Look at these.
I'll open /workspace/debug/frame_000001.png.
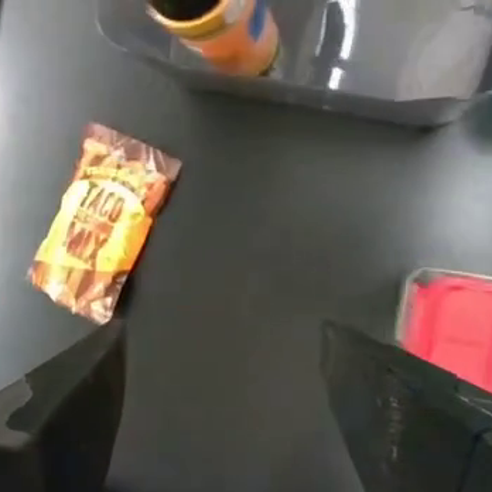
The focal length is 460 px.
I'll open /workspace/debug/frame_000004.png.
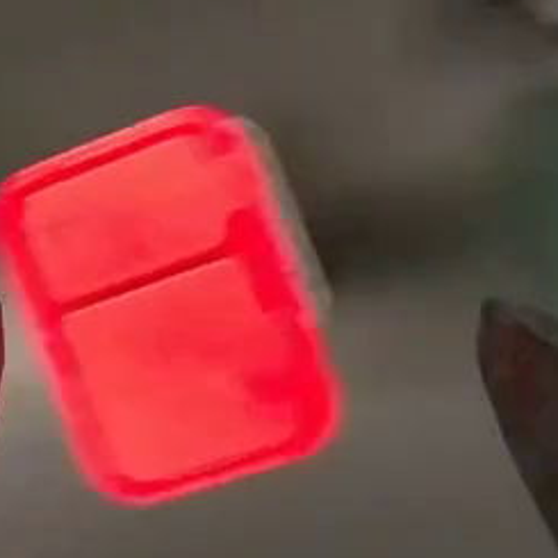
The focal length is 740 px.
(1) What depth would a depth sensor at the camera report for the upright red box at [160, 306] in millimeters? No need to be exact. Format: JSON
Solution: {"value_mm": 131}
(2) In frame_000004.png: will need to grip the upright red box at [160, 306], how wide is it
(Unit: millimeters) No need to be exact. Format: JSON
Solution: {"value_mm": 49}
